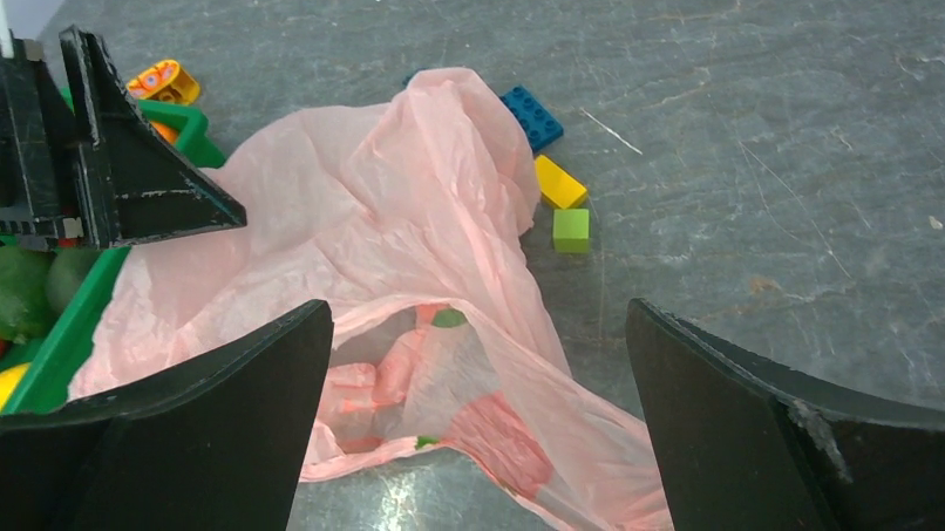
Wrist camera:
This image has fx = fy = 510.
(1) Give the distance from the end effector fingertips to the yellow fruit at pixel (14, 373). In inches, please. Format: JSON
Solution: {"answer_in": 16.5}
